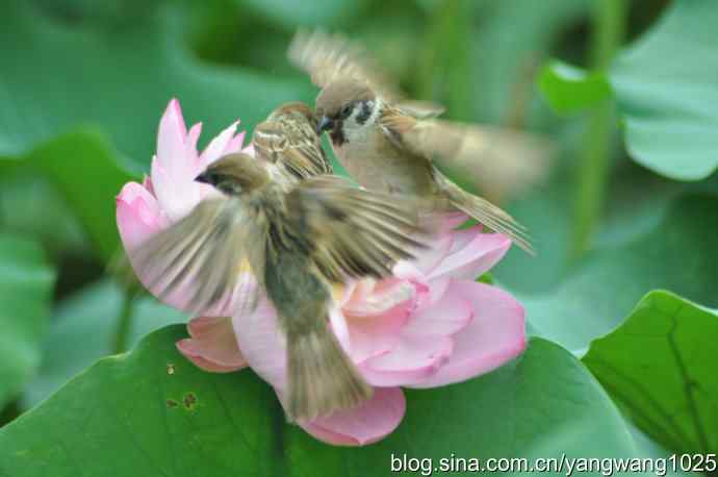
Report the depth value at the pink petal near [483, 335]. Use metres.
0.867 m.

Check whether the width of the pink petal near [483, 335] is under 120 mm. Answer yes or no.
Yes.

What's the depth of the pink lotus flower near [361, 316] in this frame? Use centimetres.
86.4 cm.

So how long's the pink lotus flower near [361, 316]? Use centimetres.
20.1 cm.

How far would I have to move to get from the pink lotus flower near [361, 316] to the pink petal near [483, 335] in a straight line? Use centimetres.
6.1 cm.

